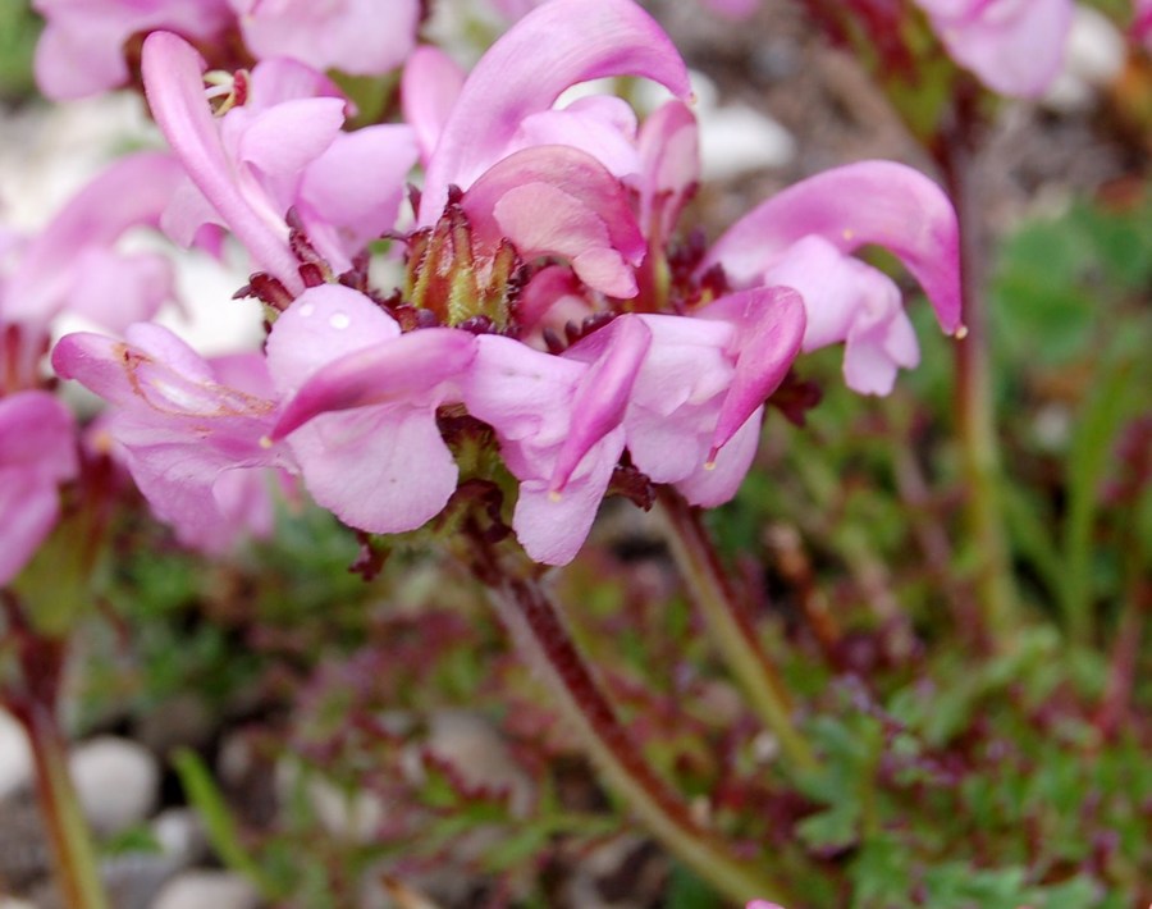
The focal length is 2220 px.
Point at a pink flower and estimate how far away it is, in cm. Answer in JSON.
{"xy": [274, 160], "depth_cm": 14.1}
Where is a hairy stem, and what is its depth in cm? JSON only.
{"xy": [979, 394], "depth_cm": 20.7}
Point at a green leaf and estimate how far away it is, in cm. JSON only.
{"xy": [218, 820], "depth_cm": 19.7}
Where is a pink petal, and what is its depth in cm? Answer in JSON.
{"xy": [854, 225], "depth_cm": 15.3}
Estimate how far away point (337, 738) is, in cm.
19.9
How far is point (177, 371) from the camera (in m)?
0.14
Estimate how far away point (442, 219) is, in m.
0.14
